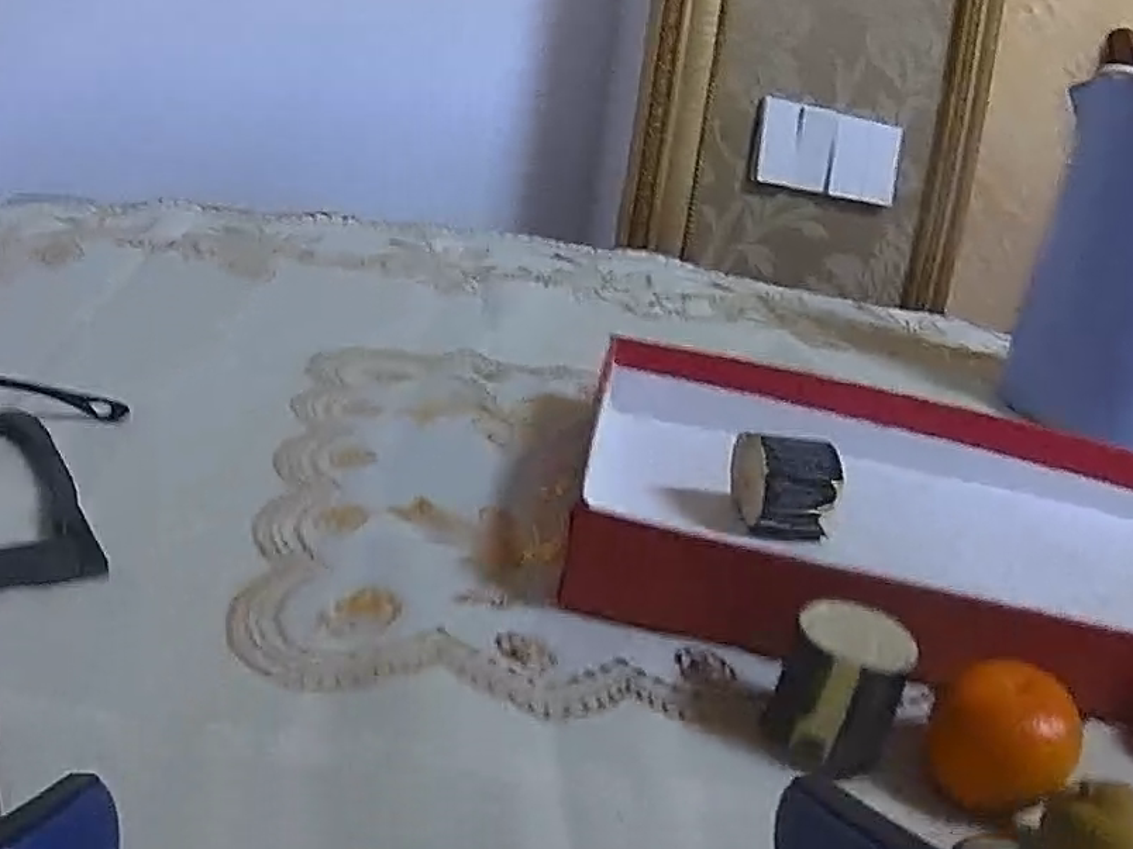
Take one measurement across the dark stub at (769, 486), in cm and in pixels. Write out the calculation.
True span ≈ 4.0 cm
Endpoints: (731, 482), (839, 494)
Span in the image = √((839 − 731)² + (494 − 482)²) = 109 px
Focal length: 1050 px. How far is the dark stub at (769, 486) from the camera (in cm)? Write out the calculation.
Depth = focal length × true span / span in the image = 1050 × 4.0 / 109 = 38.5 cm
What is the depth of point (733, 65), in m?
0.939
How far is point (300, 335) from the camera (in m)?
0.510
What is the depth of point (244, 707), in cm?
25.0
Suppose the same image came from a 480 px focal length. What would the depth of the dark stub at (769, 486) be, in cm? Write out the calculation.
Depth = focal length × true span / span in the image = 480 × 4.0 / 109 = 17.6 cm
